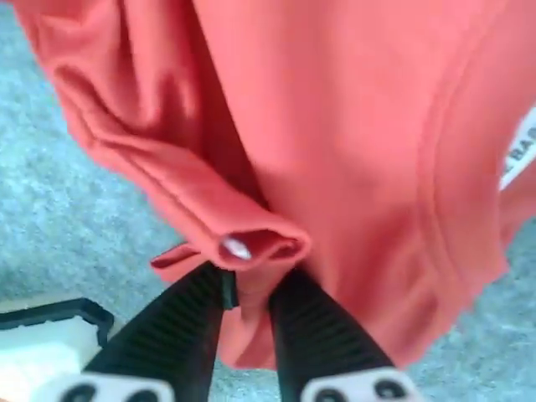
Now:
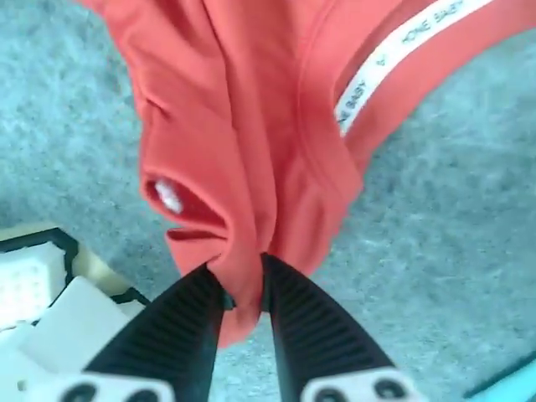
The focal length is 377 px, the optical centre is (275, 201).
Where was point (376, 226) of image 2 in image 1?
[519, 306]
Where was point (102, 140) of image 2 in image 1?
[140, 202]
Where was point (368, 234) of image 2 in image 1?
[503, 315]
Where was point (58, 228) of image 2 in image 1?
[86, 299]
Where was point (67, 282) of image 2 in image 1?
hidden
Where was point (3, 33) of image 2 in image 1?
out of view
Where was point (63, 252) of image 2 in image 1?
[95, 329]
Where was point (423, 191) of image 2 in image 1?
out of view
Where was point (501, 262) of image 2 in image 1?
out of view
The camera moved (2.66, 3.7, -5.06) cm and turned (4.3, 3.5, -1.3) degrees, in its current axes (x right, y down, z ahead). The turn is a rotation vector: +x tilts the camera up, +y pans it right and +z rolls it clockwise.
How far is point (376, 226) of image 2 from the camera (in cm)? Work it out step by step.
Match in image 1: (519, 306)
Lens distortion: small
With the camera's turn undone = (519, 306) rotated by (-4.3, -3.5, 1.3) degrees = (490, 338)
Parallax in x = 490 - 376 = 114 px
Pixels from centre = 490 - 275 = 215 px
Depth = (focal length · move right - pixels from centre · move ahead) / parallax = (377 · 2.66 - 215 · (-5.06)) / 114 = (1002.82 - (-1087.9)) / 114 = 2090.72 / 114 = 18.3 cm
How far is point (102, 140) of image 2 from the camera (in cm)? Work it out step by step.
Match in image 1: (140, 202)
Lens distortion: small
With the camera's turn undone = (140, 202) rotated by (-4.3, -3.5, 1.3) degrees = (113, 227)
Parallax in y = 227 - 140 = 87 px
Pixels from centre = 227 - 201 = 26 px
Depth = (focal length · move down - pixels from centre · move ahead) / parallax = (377 · 3.7 - 26 · (-5.06)) / 87 = (1394.9 - (-131.56)) / 87 = 1526.46 / 87 = 17.5 cm
